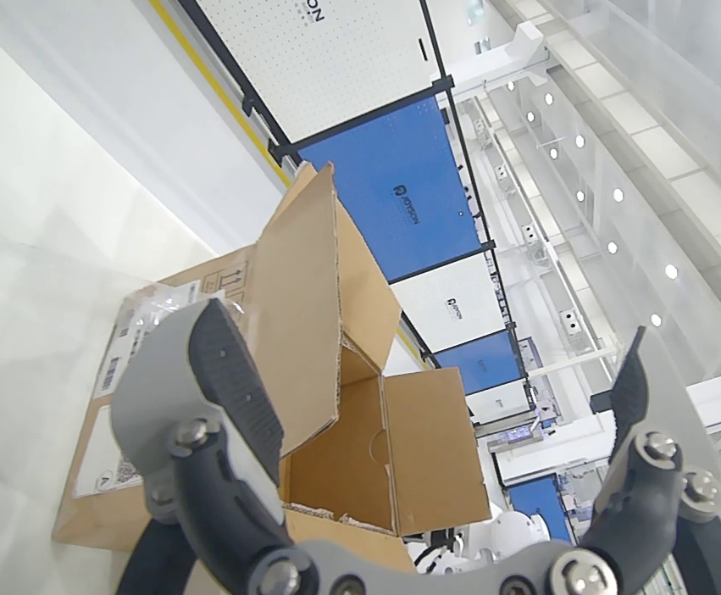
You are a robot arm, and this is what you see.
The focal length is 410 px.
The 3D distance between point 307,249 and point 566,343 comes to 298.0 inches.
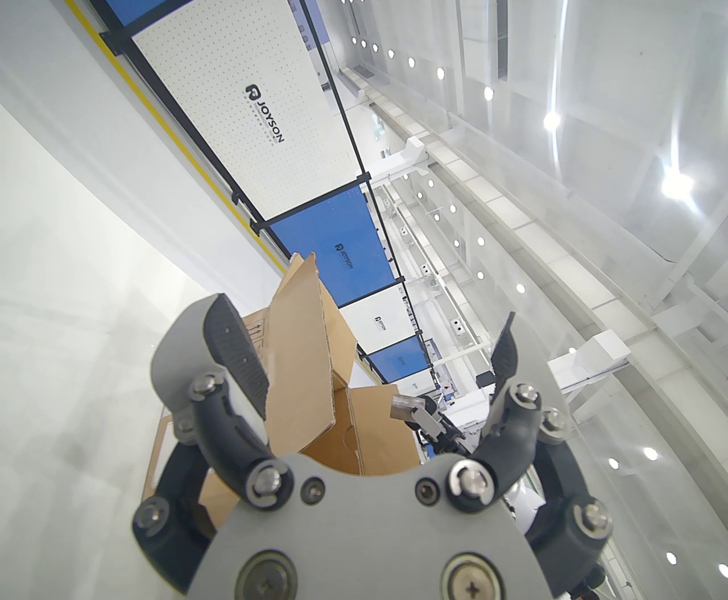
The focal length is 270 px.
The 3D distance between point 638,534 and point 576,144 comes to 316.1 inches.
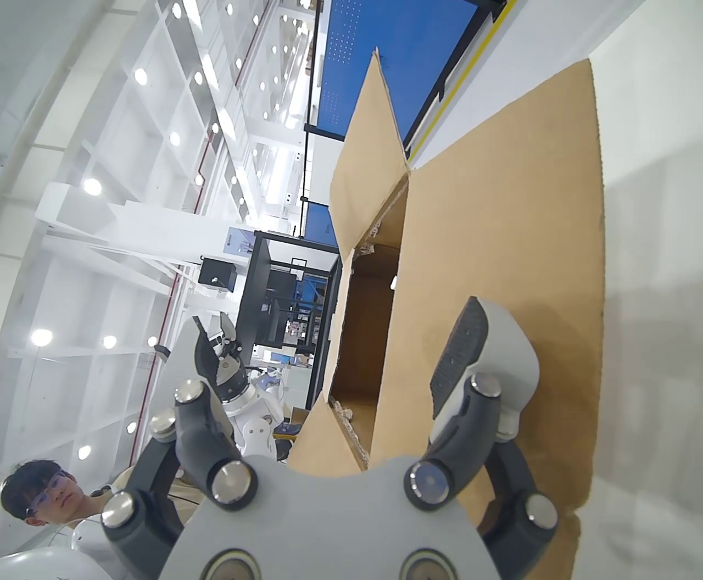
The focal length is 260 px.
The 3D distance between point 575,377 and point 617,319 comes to 5.7 inches.
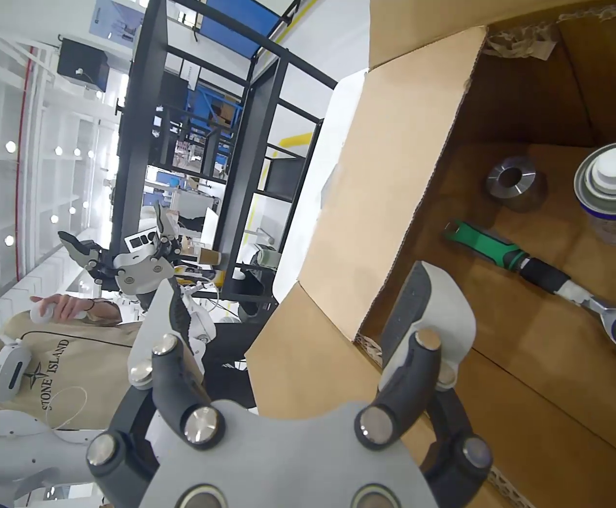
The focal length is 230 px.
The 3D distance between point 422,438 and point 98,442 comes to 6.2 inches.
